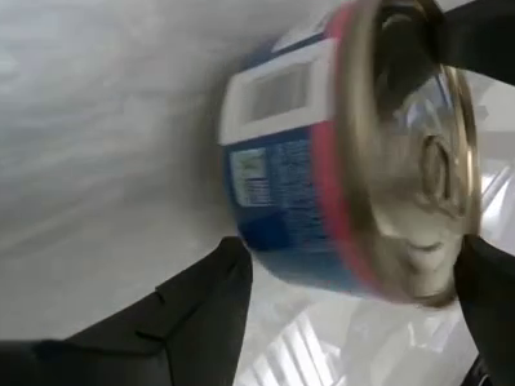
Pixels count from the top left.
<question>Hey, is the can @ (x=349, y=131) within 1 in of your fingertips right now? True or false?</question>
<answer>False</answer>
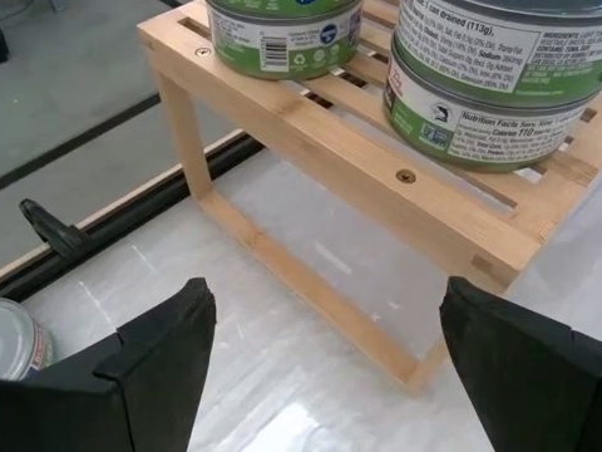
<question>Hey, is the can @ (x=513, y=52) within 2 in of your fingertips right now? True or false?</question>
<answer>False</answer>
